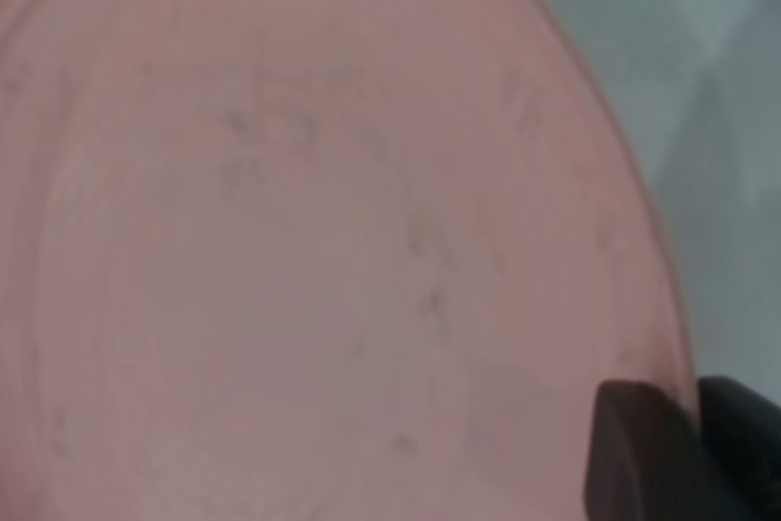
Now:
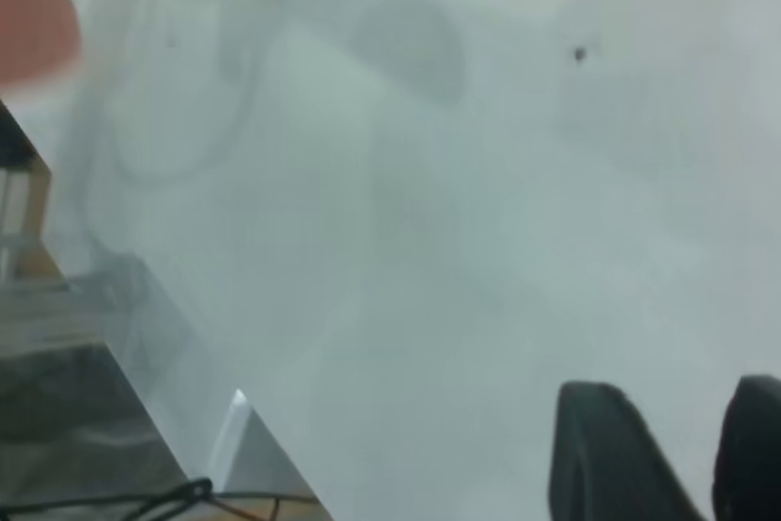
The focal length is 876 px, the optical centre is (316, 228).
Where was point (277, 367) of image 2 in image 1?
out of view
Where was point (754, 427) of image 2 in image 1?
on the gripper
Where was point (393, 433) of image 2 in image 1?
out of view
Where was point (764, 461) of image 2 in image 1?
on the gripper
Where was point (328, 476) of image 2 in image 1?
out of view
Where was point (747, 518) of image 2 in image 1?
on the gripper
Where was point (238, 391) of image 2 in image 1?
out of view
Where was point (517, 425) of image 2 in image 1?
out of view
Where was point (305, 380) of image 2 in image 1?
out of view
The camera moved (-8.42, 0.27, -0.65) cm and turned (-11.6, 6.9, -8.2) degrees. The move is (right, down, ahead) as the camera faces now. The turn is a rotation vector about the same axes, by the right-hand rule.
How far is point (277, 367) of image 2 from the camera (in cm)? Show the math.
Same point in image 1: out of view, so can't triangulate
Estimated depth ≈ 43.8 cm
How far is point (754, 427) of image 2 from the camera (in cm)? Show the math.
Same point in image 1: it moves with the camera, so can't triangulate
Estimated depth ≈ 11.7 cm
